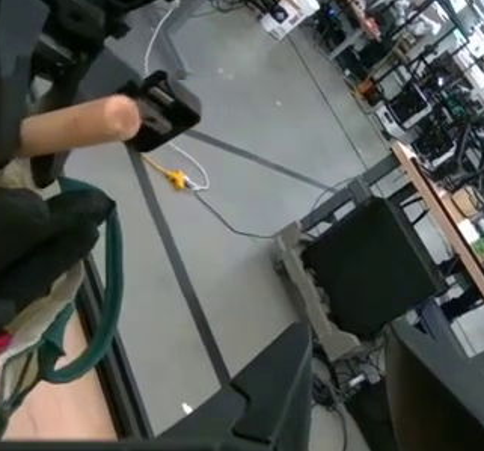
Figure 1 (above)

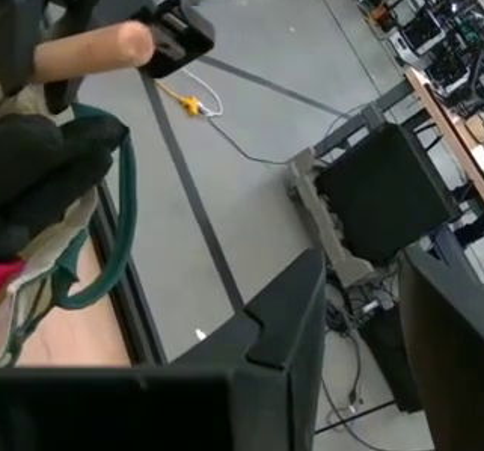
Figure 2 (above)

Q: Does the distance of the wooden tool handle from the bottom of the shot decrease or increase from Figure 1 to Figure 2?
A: increase
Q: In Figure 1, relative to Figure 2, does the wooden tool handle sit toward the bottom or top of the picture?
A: bottom
